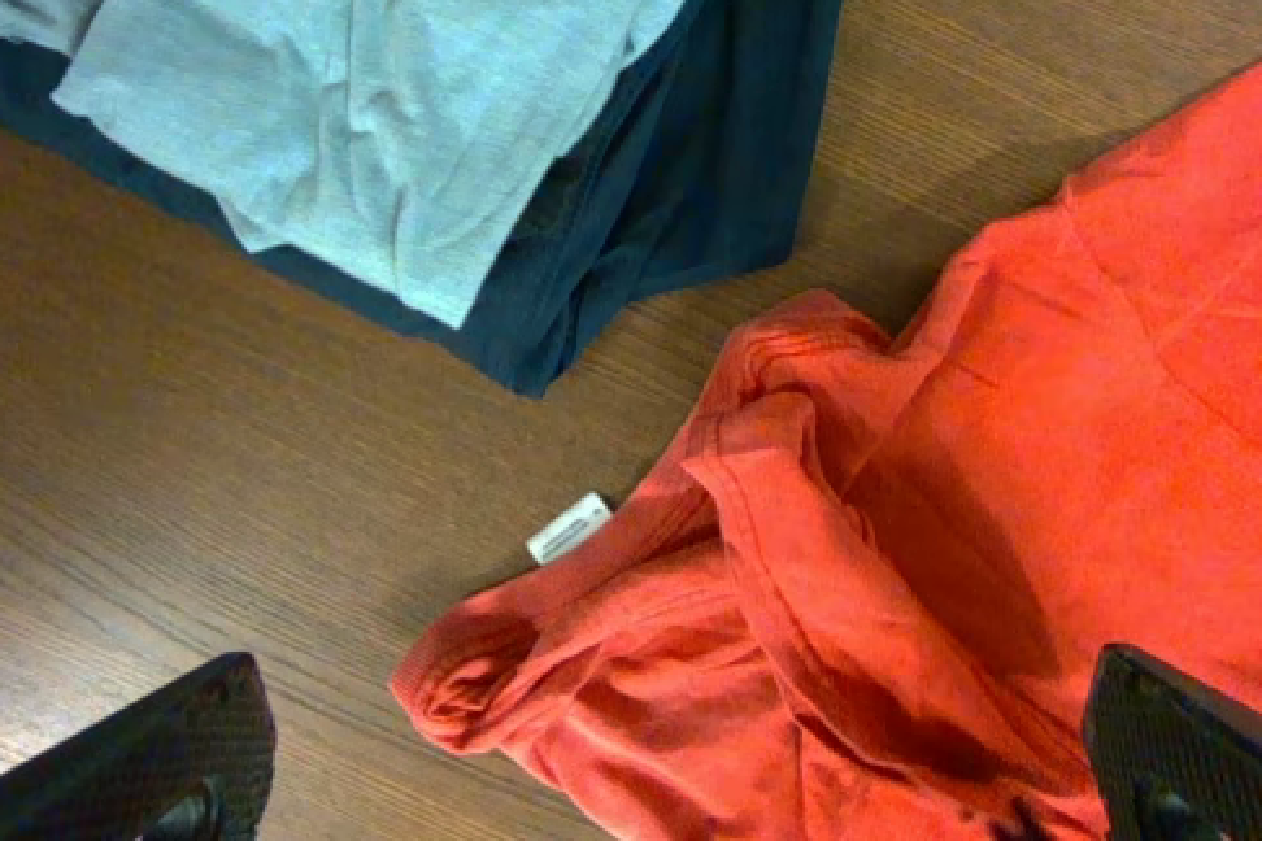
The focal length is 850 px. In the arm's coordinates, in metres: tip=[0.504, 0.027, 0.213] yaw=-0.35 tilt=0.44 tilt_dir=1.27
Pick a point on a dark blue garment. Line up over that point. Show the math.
Dark blue garment: at (663, 211)
Where the gripper would land: (698, 489)
Gap right in the picture ≈ -0.013 m
Gap up in the picture ≈ 0.093 m
Picture right, in the arm's axes = (cos(yaw), sin(yaw)) = (cos(-0.35), sin(-0.35)) = (0.939, -0.343)
Picture up, in the arm's axes = (-sin(yaw), cos(yaw)) = (0.343, 0.939)
Move = gap right * picture right + gap up * picture up = -0.013 * (0.939, -0.343) + 0.093 * (0.343, 0.939) = (0.020, 0.092) m
Goal = tip + move = (0.504, 0.027) + (0.020, 0.092) = (0.524, 0.119) m
Length of the move = sqrt(0.020^2 + 0.092^2) = 0.094 m
Already lined up (within 0.02 m)? 0.094 >= 0.02, so no
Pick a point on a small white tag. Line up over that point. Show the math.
Small white tag: at (588, 515)
Where the gripper would land: (698, 489)
Gap right in the picture ≈ -0.042 m
Gap up in the picture ≈ -0.014 m
Picture right, in the arm's axes = (cos(yaw), sin(yaw)) = (cos(-0.35), sin(-0.35)) = (0.939, -0.343)
Picture up, in the arm's axes = (-sin(yaw), cos(yaw)) = (0.343, 0.939)
Move = gap right * picture right + gap up * picture up = -0.042 * (0.939, -0.343) + (-0.014) * (0.343, 0.939) = (-0.044, 0.001) m
Goal = tip + move = (0.504, 0.027) + (-0.044, 0.001) = (0.460, 0.028) m
Length of the move = sqrt((-0.044)^2 + 0.001^2) = 0.044 m
Already lined up (within 0.02 m)? 0.044 >= 0.02, so no
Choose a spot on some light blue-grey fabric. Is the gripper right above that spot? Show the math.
Light blue-grey fabric: at (351, 71)
Where the gripper would land: (698, 489)
Gap right in the picture ≈ -0.098 m
Gap up in the picture ≈ 0.123 m
Picture right, in the arm's axes = (cos(yaw), sin(yaw)) = (cos(-0.35), sin(-0.35)) = (0.939, -0.343)
Picture up, in the arm's axes = (-sin(yaw), cos(yaw)) = (0.343, 0.939)
Move = gap right * picture right + gap up * picture up = -0.098 * (0.939, -0.343) + 0.123 * (0.343, 0.939) = (-0.050, 0.149) m
Goal = tip + move = (0.504, 0.027) + (-0.050, 0.149) = (0.454, 0.176) m
Length of the move = sqrt((-0.050)^2 + 0.149^2) = 0.157 m
Lined up (within 0.02 m)? 0.157 >= 0.02, so no
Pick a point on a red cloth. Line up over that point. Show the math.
Red cloth: at (1164, 450)
Where the gripper would land: (698, 489)
Gap right in the picture ≈ 0.167 m
Gap up in the picture ≈ 0.012 m
Picture right, in the arm's axes = (cos(yaw), sin(yaw)) = (cos(-0.35), sin(-0.35)) = (0.939, -0.343)
Picture up, in the arm's axes = (-sin(yaw), cos(yaw)) = (0.343, 0.939)
Move = gap right * picture right + gap up * picture up = 0.167 * (0.939, -0.343) + 0.012 * (0.343, 0.939) = (0.161, -0.046) m
Goal = tip + move = (0.504, 0.027) + (0.161, -0.046) = (0.665, -0.019) m
Length of the move = sqrt(0.161^2 + (-0.046)^2) = 0.167 m
Already lined up (within 0.02 m)? 0.167 >= 0.02, so no
